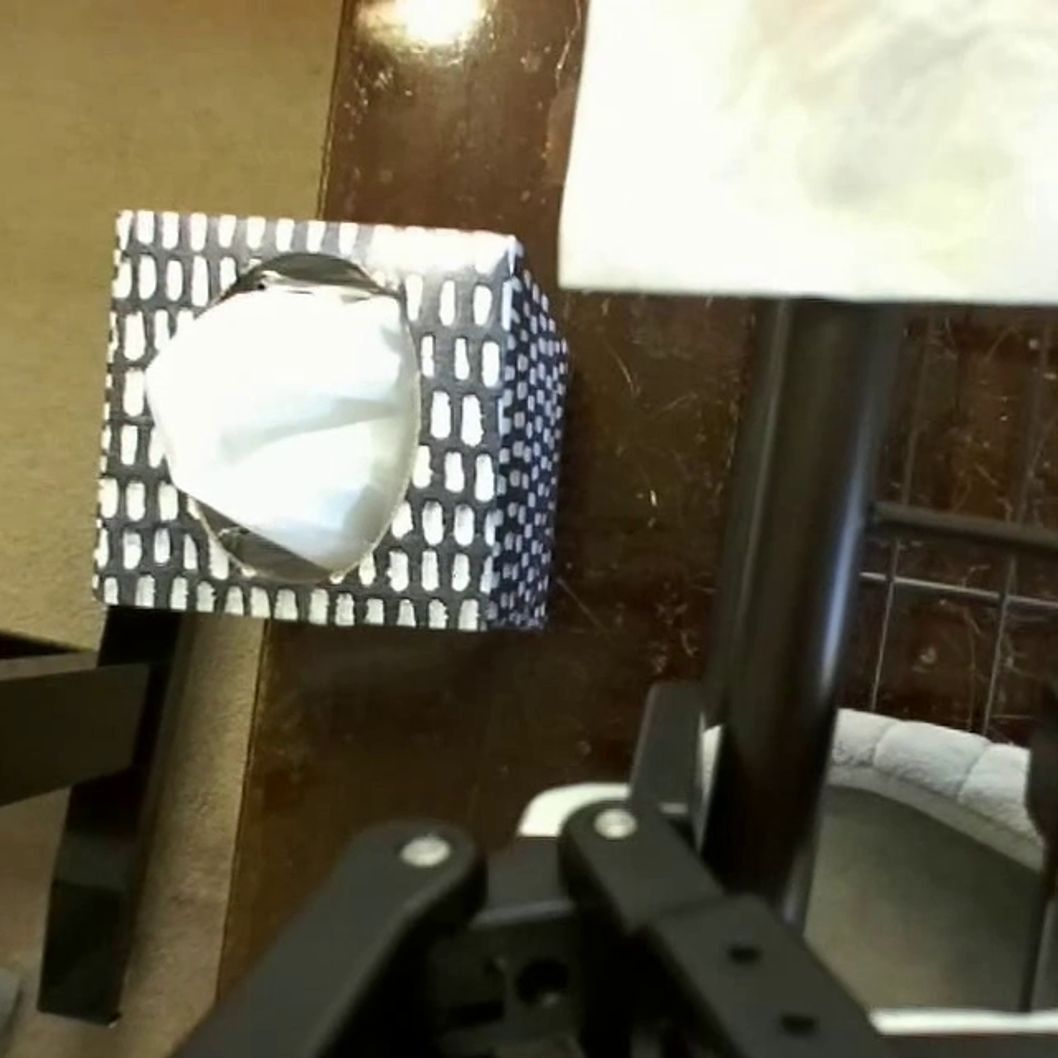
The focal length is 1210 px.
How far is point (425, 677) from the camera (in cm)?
46.6
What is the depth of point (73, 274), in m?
1.252
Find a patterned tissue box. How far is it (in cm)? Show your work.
Location: (453, 575)
Edge pixels: (320, 623), (347, 223)
Span in the image = √((347 - 320)² + (623 - 223)²) = 401 px
Physical span ≈ 11.1 cm
Distance = focal length · physical span / span in the image = 1210 · 11.1 / 401 = 33.5 cm
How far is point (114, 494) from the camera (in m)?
0.336
